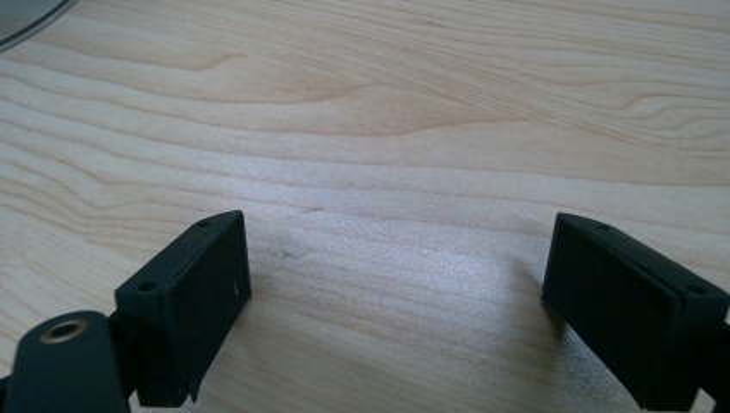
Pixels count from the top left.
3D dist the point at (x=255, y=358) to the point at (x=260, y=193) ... 5.0 centimetres
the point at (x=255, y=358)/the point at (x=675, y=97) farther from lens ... The point at (x=675, y=97)
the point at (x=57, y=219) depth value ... 11.8 centimetres
